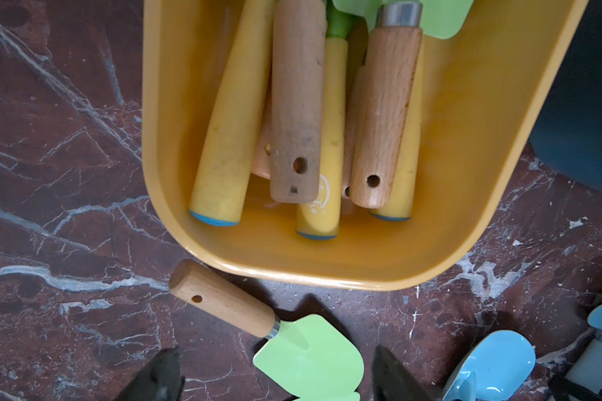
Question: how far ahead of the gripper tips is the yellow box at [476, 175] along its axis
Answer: Around 70 millimetres forward.

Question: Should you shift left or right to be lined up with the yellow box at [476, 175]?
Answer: Easy: right.

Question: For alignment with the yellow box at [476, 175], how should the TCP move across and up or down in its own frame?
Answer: Move the gripper 104 millimetres right and 38 millimetres up.

